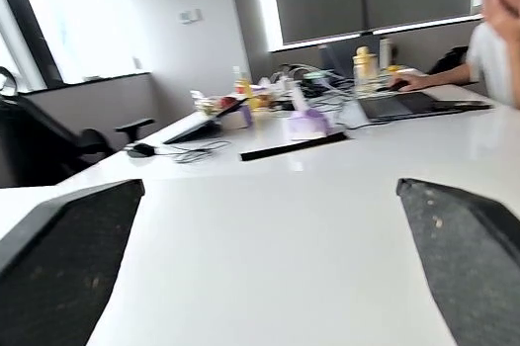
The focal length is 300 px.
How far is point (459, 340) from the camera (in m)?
0.065
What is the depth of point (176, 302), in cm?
32.0
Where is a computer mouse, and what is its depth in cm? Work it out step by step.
Pixel: (138, 150)
Opposite edges: (126, 150), (154, 150)
Apparent size = 154 - 126 = 28 px
Actual size ≈ 7.6 cm
Depth = focal length × actual size / apparent size = 300 × 7.6 / 28 = 81.4 cm
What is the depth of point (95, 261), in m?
0.071
